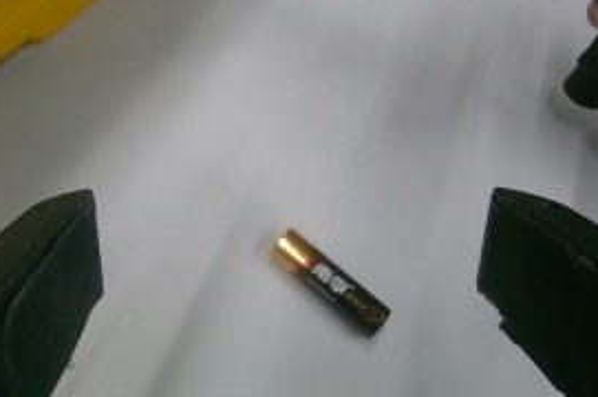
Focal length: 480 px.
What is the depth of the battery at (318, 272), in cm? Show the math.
Physical size ≈ 4.9 cm
Endpoints: (279, 238), (381, 326)
Apparent size = √((381 - 279)² + (326 - 238)²) = 135 px
Depth = focal length · physical size / apparent size = 480 · 4.9 / 135 = 17.4 cm
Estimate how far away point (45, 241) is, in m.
0.075
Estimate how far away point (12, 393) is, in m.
0.065
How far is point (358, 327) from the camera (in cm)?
18.5
